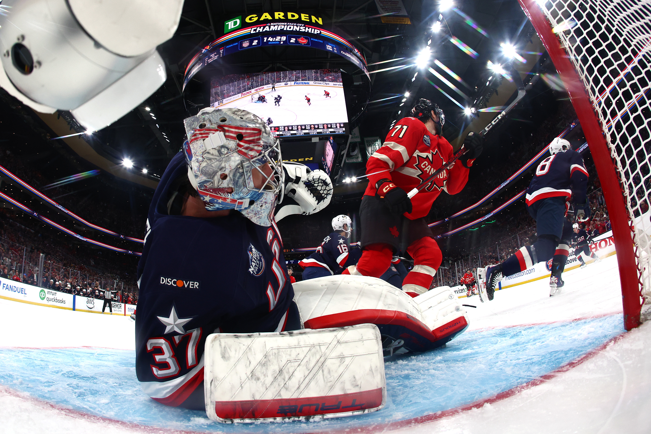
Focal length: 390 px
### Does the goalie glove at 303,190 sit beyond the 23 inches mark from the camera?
yes

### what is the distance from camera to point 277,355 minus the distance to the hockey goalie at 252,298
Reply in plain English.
My estimate is -7.5 inches.

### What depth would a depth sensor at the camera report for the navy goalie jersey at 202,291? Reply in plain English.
36.8 inches from the camera.

